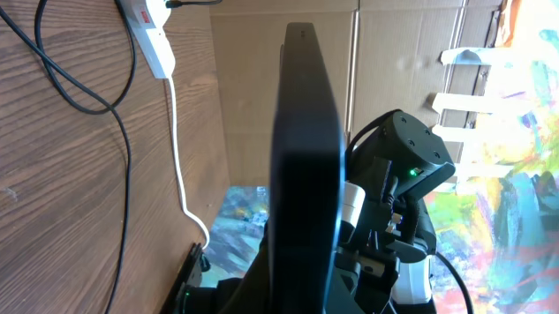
1. Distance, the phone @ 305,149 to the socket @ 148,33? Tell me briefly.
Somewhere around 50.1 cm.
2. Looking at this photo, would you say the phone @ 305,149 is nearer to the camera than the socket @ 148,33?
yes
3. Assess if pixel 332,28 is at a larger distance from the camera than pixel 334,138.
yes
4. please estimate depth for pixel 262,78
Tell me briefly.
It's 90.9 cm away.
5. What's the as-the-crow-flies distance from pixel 486,129 to pixel 332,28? Tell me briefly.
Around 59.7 cm.
